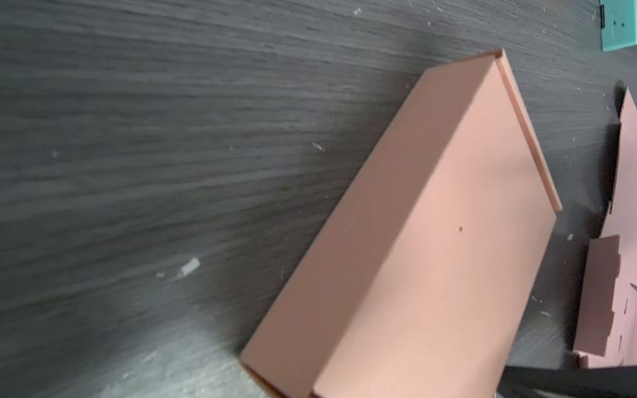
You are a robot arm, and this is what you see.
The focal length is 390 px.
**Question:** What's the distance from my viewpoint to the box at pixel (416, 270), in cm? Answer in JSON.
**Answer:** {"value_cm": 13.1}

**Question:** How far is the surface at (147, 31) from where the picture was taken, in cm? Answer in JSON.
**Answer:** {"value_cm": 12.2}

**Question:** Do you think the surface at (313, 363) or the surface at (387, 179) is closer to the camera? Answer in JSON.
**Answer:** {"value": "surface at (313, 363)"}

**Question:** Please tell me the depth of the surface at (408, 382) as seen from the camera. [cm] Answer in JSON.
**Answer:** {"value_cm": 13.0}

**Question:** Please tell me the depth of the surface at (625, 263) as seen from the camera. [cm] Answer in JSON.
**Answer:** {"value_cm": 41.0}

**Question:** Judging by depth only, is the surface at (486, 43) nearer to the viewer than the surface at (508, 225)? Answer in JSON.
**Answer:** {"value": false}

